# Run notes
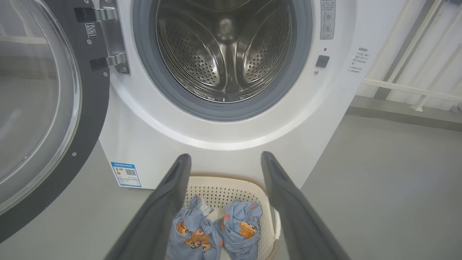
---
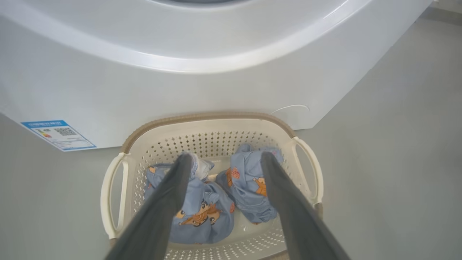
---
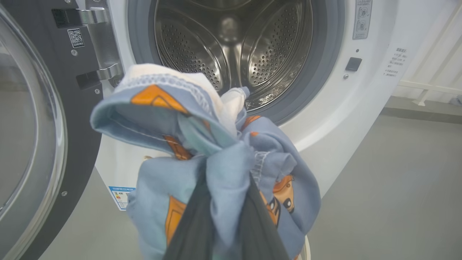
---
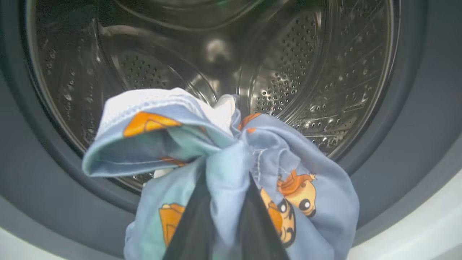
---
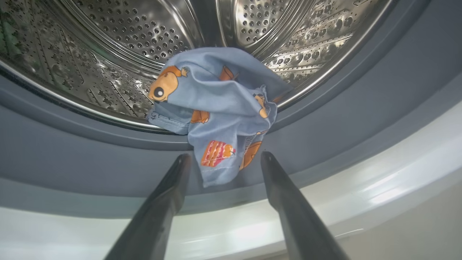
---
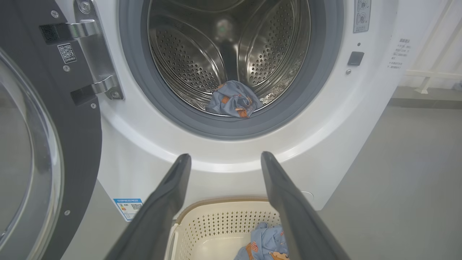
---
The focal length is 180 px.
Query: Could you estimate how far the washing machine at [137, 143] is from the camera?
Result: I'd estimate 32cm.
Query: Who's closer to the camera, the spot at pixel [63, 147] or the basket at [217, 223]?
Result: It looks like the spot at pixel [63, 147] is nearer.
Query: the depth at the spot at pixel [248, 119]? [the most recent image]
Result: That's 36cm.
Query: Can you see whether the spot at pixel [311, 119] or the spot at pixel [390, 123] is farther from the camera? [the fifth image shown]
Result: The spot at pixel [311, 119], it's more distant.
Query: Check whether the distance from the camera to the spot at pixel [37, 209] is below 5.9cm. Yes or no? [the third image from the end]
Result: no
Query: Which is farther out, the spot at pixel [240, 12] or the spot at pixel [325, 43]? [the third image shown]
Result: The farther one is the spot at pixel [240, 12].
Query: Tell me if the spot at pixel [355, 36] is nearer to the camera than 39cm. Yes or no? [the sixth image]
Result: yes
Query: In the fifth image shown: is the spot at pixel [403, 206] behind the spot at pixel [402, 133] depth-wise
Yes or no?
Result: yes
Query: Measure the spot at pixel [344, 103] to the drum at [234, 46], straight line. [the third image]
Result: Close to 37cm.
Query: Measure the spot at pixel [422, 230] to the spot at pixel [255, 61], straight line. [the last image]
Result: About 72cm apart.
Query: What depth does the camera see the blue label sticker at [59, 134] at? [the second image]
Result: It's roughly 29cm from the lens.
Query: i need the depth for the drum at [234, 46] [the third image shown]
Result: Its depth is about 56cm.
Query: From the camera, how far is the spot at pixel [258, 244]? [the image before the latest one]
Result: It's 18cm away.
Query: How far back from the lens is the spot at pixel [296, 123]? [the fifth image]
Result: The spot at pixel [296, 123] sits about 14cm away.
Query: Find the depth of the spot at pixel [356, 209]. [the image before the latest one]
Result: It's about 16cm away.
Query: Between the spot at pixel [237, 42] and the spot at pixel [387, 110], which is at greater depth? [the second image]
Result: My answer is the spot at pixel [387, 110].
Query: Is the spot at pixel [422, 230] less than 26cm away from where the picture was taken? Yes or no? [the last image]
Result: no
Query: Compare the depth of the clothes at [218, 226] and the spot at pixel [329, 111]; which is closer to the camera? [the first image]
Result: The spot at pixel [329, 111] is in front.
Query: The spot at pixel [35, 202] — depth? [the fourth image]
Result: Its depth is about 12cm.
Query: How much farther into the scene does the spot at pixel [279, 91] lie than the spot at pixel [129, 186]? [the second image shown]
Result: Depth difference is 5cm.
